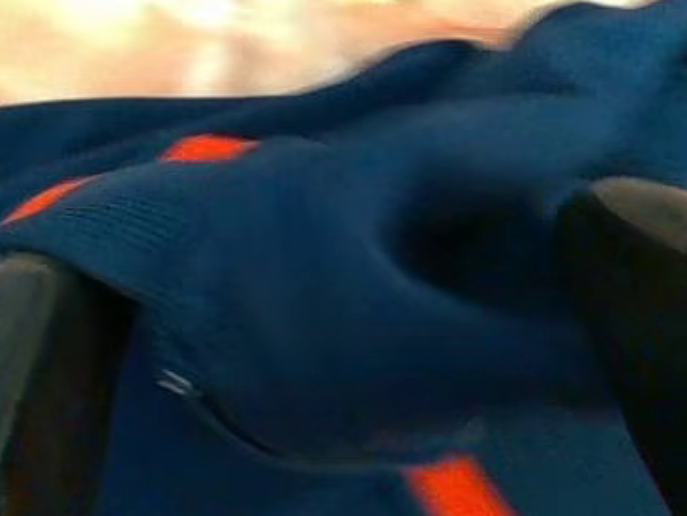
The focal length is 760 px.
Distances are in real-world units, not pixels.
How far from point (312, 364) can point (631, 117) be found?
0.234ft

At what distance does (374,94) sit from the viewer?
0.179 m

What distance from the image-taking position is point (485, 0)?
0.254m

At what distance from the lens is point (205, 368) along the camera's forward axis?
0.081 m

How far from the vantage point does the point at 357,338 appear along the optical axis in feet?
0.276

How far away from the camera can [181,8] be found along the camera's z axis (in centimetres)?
20.7

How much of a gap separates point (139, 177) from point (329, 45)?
14.6 cm

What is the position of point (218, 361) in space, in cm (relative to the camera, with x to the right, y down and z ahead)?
(-1.3, 1.1, 8.1)

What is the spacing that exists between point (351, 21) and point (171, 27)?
56mm

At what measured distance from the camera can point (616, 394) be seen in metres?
0.092

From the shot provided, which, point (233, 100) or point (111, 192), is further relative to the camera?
point (233, 100)

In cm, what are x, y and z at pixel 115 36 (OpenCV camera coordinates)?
(-6.1, -5.9, 19.5)

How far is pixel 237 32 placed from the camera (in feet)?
0.690

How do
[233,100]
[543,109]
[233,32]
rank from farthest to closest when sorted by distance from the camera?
1. [233,32]
2. [233,100]
3. [543,109]

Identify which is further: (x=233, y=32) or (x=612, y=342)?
(x=233, y=32)

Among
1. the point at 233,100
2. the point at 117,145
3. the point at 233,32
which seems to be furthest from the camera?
the point at 233,32

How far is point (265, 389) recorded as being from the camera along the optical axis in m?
0.083

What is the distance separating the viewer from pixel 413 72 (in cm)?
18.3

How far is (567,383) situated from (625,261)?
1.6 centimetres

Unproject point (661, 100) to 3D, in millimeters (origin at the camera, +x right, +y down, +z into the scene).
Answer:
(53, -27, 134)

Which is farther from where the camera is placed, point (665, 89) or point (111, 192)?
point (665, 89)

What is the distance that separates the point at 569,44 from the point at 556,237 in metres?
0.048
